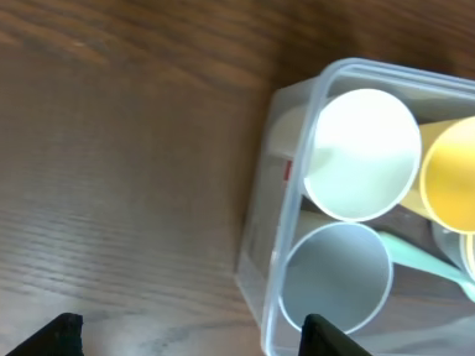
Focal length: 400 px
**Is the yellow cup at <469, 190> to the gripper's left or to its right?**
right

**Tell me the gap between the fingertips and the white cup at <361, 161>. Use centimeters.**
19.4 centimeters

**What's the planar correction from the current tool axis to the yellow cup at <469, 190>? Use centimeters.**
right: 19.6 centimeters / down: 4.7 centimeters

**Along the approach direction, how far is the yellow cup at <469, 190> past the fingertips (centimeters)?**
17.7 centimeters

